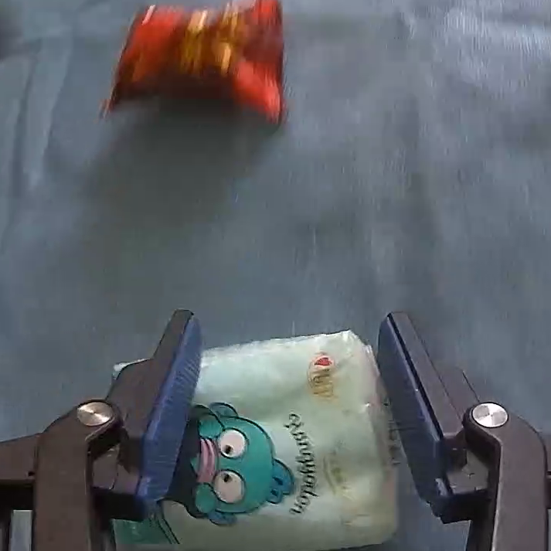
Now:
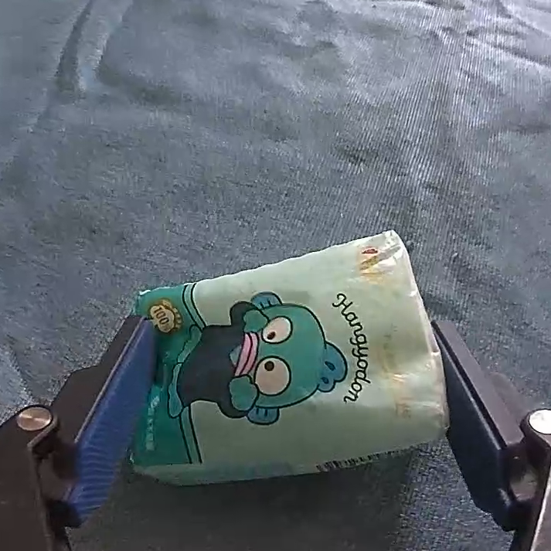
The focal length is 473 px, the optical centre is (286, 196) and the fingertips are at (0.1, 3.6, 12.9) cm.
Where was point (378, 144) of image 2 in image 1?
[333, 213]
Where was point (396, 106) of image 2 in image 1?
[354, 147]
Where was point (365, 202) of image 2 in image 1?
[322, 294]
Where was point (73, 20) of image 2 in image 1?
[19, 95]
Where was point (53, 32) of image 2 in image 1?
[3, 117]
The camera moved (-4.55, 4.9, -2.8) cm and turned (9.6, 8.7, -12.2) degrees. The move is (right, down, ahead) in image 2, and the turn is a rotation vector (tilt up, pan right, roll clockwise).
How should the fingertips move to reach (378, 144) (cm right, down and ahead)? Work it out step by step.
In image 1: (333, 213)
Lens distortion: small
With the camera's turn undone = (333, 213) rotated by (-9.6, -8.7, 12.2) degrees = (248, 295)
Disparity in y = 295 - 144 = 151 px
Pixels from centre = 295 - 196 = 99 px
Depth = (focal length × move down - pixels from centre × move ahead) / disparity = (473 × 4.9 - 99 × (-2.8)) / 151 = (2317.7 - (-277.2)) / 151 = 2594.9 / 151 = 17.2 cm
Right of the camera = (x - centre x) × depth / focal length = (378 - 286) × 17.2 / 473 = 3.3 cm
Down from the camera = (y - centre y) × depth / focal length = (144 - 196) × 17.2 / 473 = -1.9 cm
From the fingertips = (right, down, depth) - fingertips = (3.3, -1.9, 17.2) - (0.1, 3.6, 12.9) = (3.2, -5.5, 4.3) cm
If I closed now, would that point be between the fingertips? no
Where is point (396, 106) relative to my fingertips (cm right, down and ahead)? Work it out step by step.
In image 1: (354, 147)
Lens distortion: small
With the camera's turn undone = (354, 147) rotated by (-9.6, -8.7, 12.2) degrees = (282, 234)
Disparity in y = 234 - 106 = 128 px
Pixels from centre = 234 - 196 = 38 px
Depth = (focal length × move down - pixels from centre × move ahead) / disparity = (473 × 4.9 - 38 × (-2.8)) / 128 = (2317.7 - (-106.4)) / 128 = 2424.1 / 128 = 18.9 cm
Right of the camera ≈ 4.6 cm
Down from the camera ≈ -3.8 cm
From the fingertips = (right, down, depth) - fingertips = (4.6, -3.8, 18.9) - (0.1, 3.6, 12.9) = (4.5, -7.4, 6.0) cm
If I closed now, would that point be between the fingertips? no
